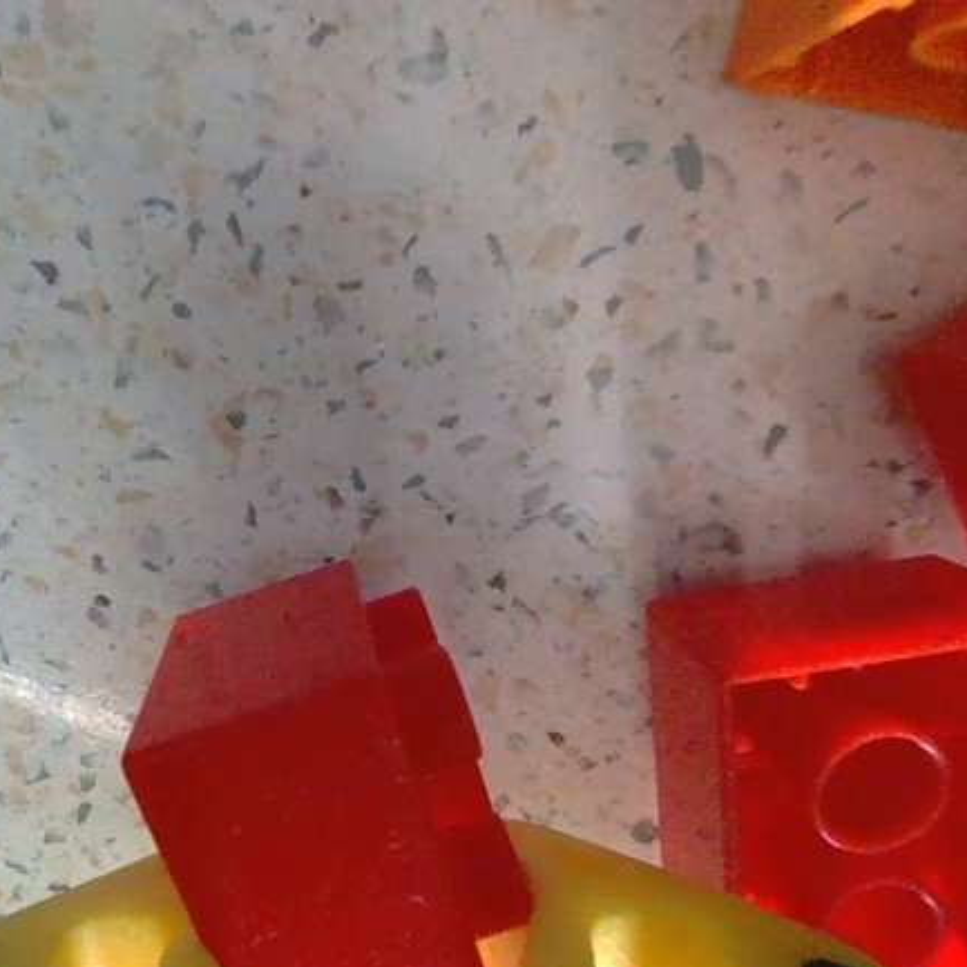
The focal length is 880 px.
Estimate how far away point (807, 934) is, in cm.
6.6
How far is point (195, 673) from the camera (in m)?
0.075
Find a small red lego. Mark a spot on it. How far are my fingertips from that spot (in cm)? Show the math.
Where the fingertips would meet: pixel (382, 869), depth ≈ 9.3 cm
Small red lego: pixel (304, 747), depth ≈ 6.4 cm
Forward = object depth - fingertip depth = 6.4 - 9.3 = -2.9 cm
Right of the fingertips ≈ -0.6 cm
Down from the fingertips ≈ -2.0 cm
Distance = √(forward² + right² + down²) = √((-2.9)² + (-0.6)² + (-2.0)²) = 3.6 cm
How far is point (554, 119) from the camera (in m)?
0.083
